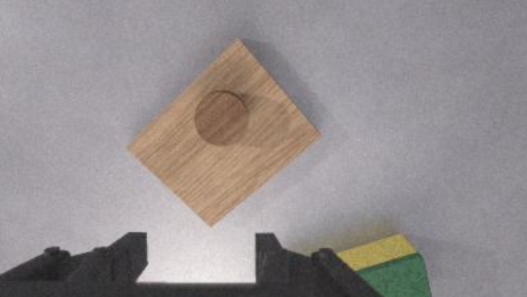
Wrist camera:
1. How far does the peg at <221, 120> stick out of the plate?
0.5 in
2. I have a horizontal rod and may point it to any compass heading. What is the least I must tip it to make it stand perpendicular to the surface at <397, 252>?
1°
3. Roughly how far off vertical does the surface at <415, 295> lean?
90°
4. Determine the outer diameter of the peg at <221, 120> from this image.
1.4 in
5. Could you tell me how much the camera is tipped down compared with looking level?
72°
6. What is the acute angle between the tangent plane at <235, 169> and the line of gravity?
90°
